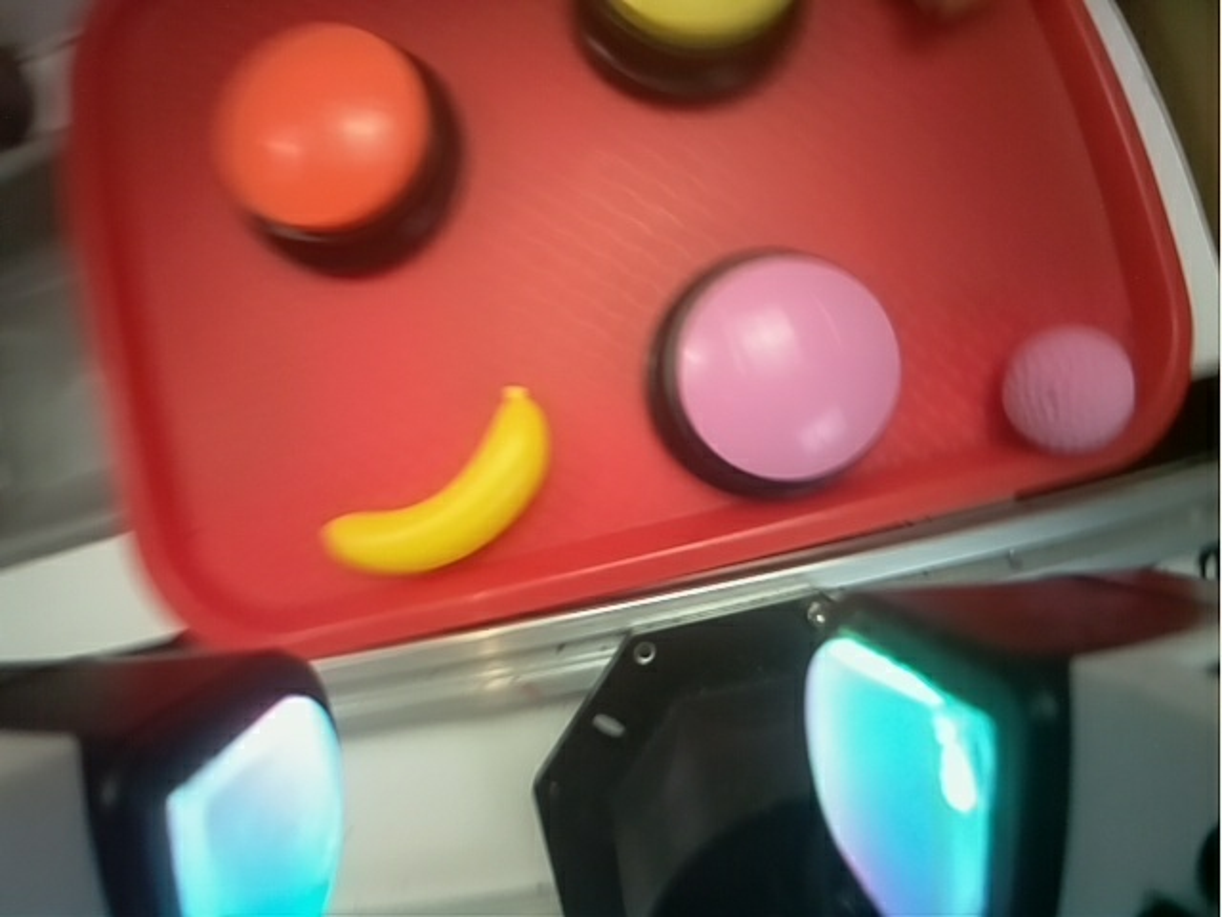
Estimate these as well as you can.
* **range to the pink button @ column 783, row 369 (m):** 0.198
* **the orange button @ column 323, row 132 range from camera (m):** 0.199
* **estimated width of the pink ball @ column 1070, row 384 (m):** 0.043
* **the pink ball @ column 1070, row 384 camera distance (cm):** 20.1
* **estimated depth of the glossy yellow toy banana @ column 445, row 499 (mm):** 216
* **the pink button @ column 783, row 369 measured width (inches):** 2.9
